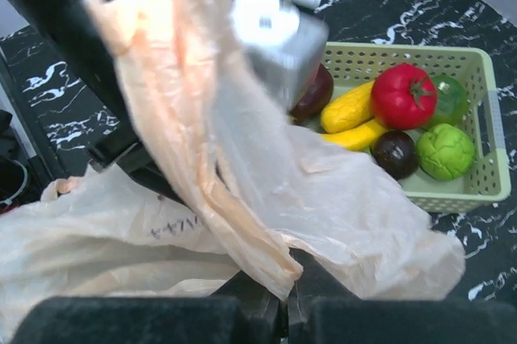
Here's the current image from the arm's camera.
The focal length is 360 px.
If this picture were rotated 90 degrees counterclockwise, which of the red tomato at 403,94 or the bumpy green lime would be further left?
the red tomato

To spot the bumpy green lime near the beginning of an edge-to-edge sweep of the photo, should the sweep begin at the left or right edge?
right

